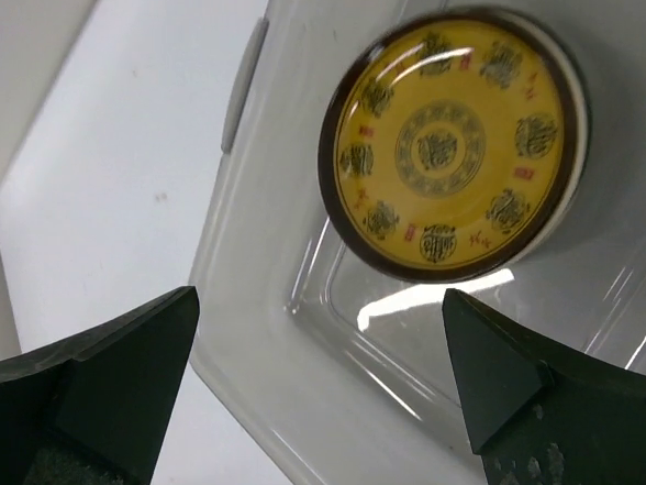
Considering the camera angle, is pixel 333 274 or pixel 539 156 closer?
pixel 539 156

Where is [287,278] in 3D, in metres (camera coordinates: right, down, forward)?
(-0.032, 0.032, 0.389)

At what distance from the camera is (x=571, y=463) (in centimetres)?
6.7

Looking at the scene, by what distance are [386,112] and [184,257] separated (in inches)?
12.19

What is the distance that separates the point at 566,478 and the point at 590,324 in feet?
0.694

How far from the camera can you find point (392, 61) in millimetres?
260

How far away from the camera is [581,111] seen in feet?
0.639

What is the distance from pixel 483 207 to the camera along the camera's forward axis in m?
0.231

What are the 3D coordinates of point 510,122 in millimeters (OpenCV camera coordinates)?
(97, -62, 220)

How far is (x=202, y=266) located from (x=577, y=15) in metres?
0.296

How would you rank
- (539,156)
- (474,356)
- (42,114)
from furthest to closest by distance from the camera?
(42,114) > (539,156) > (474,356)

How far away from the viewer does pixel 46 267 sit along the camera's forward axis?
728mm

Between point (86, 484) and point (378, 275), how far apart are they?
265 mm

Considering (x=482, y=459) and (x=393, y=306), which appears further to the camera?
(x=393, y=306)

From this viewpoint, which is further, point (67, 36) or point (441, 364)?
point (67, 36)

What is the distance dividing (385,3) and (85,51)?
502mm

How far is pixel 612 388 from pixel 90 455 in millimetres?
96

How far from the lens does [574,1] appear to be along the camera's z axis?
0.246 metres

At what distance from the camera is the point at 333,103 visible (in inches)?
11.18

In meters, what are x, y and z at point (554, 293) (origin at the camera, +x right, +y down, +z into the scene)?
(0.141, 0.031, 0.258)

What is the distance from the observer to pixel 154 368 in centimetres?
11.5

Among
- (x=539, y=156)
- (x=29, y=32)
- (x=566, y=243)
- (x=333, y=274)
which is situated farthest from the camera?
(x=29, y=32)

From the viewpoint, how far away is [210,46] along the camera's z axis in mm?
451
